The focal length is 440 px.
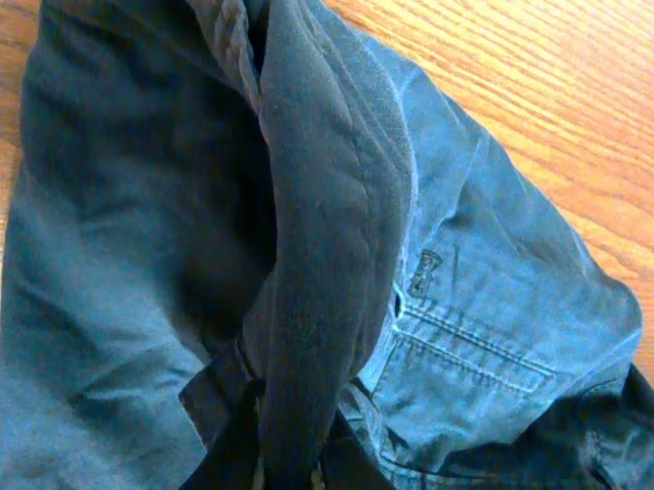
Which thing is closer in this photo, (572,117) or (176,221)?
(176,221)

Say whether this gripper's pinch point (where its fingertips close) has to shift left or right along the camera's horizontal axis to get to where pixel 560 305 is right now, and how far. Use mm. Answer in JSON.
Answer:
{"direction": "right", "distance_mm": 140}

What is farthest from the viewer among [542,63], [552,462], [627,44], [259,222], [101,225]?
[627,44]

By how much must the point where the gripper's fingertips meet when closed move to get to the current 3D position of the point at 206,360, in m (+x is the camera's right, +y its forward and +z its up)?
(-0.037, 0.073, -0.011)

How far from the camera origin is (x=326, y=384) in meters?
0.082

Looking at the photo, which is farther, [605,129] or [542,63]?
[605,129]

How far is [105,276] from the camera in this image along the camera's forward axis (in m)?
0.152

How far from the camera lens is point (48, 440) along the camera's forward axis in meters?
0.149

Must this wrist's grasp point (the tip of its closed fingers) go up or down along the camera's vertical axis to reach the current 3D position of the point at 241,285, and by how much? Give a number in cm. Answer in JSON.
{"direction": "up", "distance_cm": 1.8}

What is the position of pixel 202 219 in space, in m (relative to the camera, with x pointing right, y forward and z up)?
(-0.048, 0.164, 0.010)

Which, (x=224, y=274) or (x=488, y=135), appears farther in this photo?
(x=488, y=135)

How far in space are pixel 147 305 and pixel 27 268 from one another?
0.042 m

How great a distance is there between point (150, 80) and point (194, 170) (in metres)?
0.035

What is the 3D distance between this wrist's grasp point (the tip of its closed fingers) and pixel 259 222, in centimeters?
8.9

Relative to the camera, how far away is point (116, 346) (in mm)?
155

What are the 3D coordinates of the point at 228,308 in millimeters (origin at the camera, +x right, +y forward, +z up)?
(-38, 167, -24)

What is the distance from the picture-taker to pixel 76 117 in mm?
145

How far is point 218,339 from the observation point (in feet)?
0.549

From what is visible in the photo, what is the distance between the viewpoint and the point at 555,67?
0.283 metres

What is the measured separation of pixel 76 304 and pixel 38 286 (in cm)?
1.4

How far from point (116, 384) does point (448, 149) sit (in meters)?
0.180

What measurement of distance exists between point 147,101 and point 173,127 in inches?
0.49

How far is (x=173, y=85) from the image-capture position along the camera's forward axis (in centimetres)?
15.6

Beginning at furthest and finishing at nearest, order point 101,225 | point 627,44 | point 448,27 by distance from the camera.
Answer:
1. point 627,44
2. point 448,27
3. point 101,225

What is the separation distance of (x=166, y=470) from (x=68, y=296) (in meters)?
0.081

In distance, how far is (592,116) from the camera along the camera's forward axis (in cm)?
30.6

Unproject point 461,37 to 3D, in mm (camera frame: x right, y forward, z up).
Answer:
(70, 241, 110)
